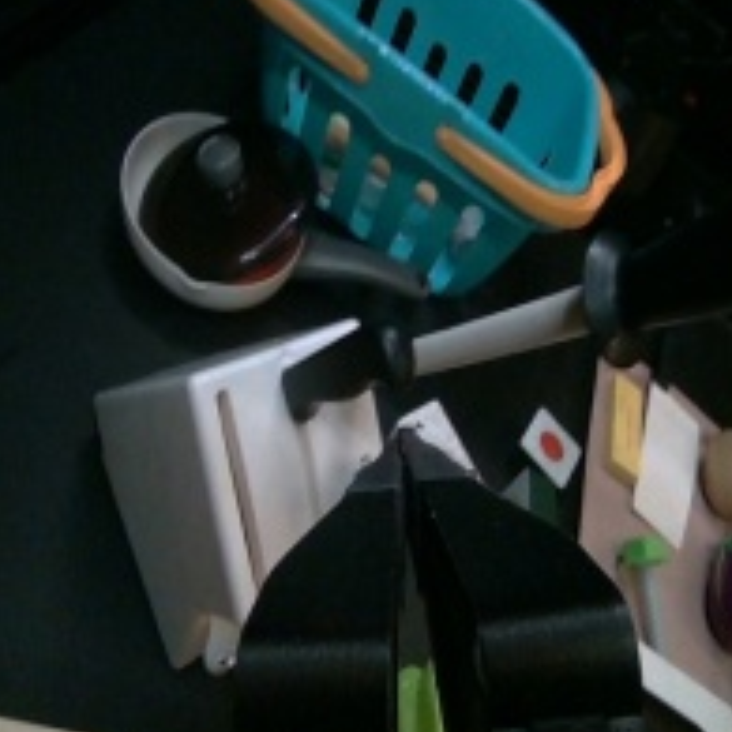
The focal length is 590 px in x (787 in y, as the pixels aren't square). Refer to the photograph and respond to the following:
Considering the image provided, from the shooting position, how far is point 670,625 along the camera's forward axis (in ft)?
1.395

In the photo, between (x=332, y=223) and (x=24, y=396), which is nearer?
(x=24, y=396)

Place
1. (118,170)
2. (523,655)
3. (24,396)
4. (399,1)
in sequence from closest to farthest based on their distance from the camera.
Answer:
1. (523,655)
2. (24,396)
3. (118,170)
4. (399,1)

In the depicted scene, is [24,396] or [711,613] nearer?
[24,396]

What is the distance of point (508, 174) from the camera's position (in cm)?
36.9

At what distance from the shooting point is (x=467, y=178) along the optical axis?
382mm

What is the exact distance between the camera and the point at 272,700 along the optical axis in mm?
70

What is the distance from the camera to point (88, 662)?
0.266 metres

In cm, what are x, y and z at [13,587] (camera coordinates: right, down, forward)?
(-16.1, 7.6, 26.7)

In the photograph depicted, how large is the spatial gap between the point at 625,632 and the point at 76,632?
26.7cm

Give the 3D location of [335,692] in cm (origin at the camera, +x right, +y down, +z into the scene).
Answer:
(-0.4, 3.0, 7.0)

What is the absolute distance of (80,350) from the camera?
333 millimetres

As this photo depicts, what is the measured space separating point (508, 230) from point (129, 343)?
261 millimetres

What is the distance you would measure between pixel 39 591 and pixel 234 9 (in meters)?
0.422

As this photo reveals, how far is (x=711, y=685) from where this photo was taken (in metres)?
0.415

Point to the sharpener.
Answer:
(489, 332)

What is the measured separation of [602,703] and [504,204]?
0.342 metres

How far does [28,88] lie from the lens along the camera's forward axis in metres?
0.401
